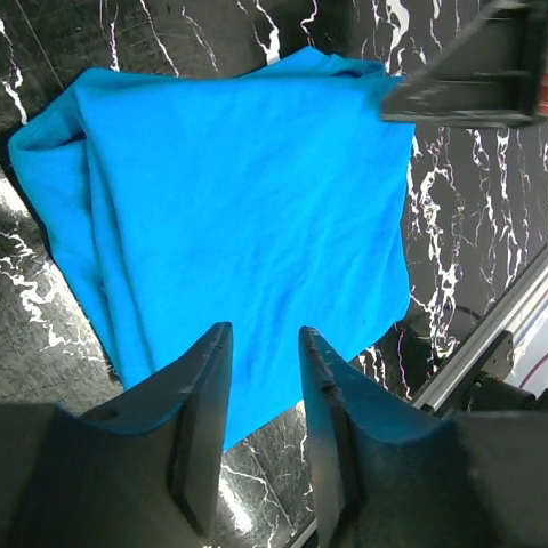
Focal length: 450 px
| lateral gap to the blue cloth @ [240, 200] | 16 mm left |
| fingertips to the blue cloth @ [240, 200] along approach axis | 114 mm |
